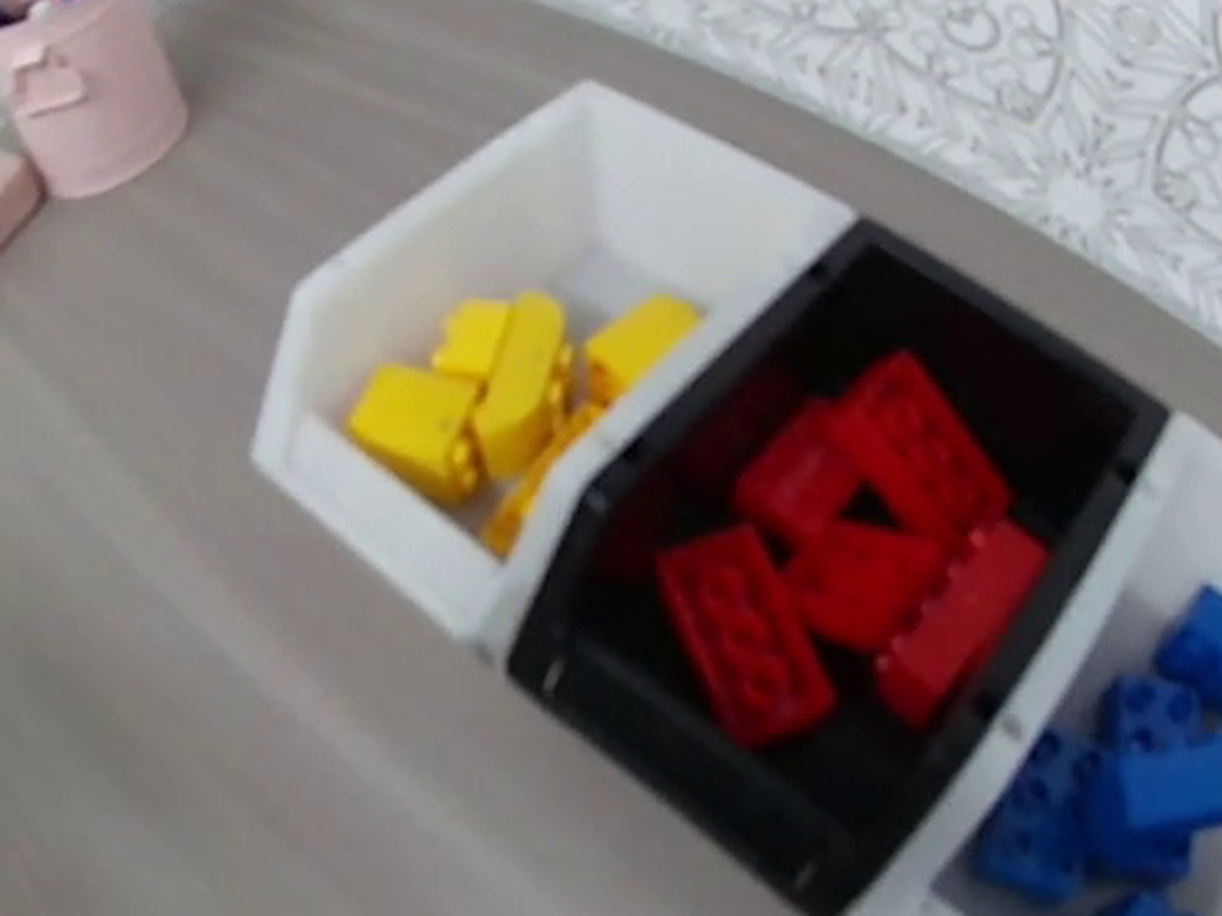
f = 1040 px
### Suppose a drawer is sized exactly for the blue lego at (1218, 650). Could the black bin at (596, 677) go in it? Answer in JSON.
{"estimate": "no"}

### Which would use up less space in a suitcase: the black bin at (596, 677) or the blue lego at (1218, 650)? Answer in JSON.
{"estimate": "the blue lego"}

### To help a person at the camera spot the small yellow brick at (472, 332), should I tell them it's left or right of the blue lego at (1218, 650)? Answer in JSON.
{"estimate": "left"}

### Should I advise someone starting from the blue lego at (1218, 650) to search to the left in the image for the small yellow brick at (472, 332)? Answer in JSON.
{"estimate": "yes"}

